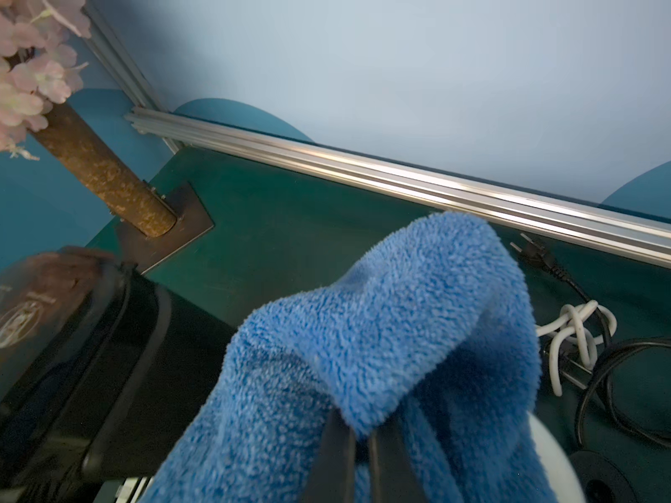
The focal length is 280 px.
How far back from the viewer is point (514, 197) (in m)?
0.33

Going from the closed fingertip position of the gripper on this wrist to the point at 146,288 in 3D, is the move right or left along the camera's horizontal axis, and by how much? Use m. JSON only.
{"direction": "left", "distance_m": 0.134}

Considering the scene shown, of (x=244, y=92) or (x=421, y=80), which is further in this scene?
(x=244, y=92)

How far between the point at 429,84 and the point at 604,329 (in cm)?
31.3

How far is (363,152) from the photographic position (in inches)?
17.25

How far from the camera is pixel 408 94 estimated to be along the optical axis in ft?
1.11

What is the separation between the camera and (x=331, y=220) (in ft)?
1.56

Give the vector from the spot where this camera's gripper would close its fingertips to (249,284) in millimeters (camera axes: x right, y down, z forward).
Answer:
(-136, -2, 345)

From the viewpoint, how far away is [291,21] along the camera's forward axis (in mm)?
342

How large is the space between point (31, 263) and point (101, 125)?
486mm

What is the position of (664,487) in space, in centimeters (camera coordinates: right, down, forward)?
(29.9, 20.0, 24.1)

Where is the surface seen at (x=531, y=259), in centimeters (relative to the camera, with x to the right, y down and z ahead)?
(25.0, 0.9, 34.2)

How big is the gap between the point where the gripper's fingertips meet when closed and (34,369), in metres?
0.16

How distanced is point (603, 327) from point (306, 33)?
0.46 meters

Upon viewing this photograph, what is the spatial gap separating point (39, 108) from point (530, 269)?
584 mm

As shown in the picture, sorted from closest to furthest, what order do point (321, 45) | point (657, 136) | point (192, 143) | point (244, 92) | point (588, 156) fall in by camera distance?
1. point (657, 136)
2. point (588, 156)
3. point (321, 45)
4. point (244, 92)
5. point (192, 143)

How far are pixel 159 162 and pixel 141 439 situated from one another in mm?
607

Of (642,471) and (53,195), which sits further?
(53,195)

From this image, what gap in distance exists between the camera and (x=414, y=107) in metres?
0.35

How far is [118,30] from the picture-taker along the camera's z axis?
48.8cm

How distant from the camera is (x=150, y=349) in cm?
19.4

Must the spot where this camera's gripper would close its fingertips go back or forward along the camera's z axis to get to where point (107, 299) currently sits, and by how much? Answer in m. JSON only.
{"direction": "forward", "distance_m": 0.075}

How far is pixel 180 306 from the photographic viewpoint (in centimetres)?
21.9

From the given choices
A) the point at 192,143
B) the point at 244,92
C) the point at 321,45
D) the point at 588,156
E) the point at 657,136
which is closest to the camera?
the point at 657,136

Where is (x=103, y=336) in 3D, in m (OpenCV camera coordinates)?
(-0.128, 0.044, 0.167)

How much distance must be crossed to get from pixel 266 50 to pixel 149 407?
0.41m

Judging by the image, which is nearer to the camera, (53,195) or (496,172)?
(496,172)
